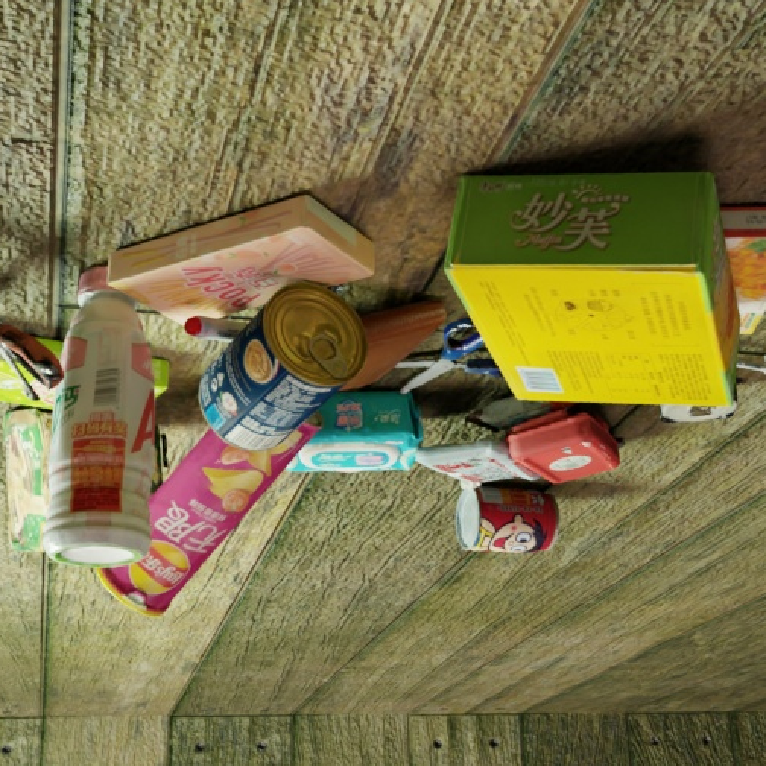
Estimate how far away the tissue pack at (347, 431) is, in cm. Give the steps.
Edge pixels: (290, 465), (414, 465)
Actual size ≈ 10.7 cm
Size in pixels = 414 − 290 = 124 px
Focal length ≈ 1390 px
Distance from the camera = focal length × actual size ÷ size in pixels = 1390 × 10.7 ÷ 124 = 119.9 cm
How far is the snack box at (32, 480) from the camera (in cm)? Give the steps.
Edge pixels: (5, 470), (163, 470)
Actual size ≈ 13.4 cm
Size in pixels = 163 − 5 = 158 px
Distance from the camera = focal length × actual size ÷ size in pixels = 1390 × 13.4 ÷ 158 = 117.9 cm
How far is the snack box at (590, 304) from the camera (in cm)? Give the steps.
Edge pixels: (450, 283), (732, 283)
Actual size ≈ 18.2 cm
Size in pixels = 732 − 450 = 282 px
Distance from the camera = focal length × actual size ÷ size in pixels = 1390 × 18.2 ÷ 282 = 89.7 cm
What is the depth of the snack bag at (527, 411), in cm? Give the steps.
Edge pixels: (465, 417), (579, 405)
Actual size ≈ 9.8 cm
Size in pixels = √((579 − 465)² + (417 − 405)²) = 115 px
Distance from the camera = focal length × actual size ÷ size in pixels = 1390 × 9.8 ÷ 115 = 118.5 cm
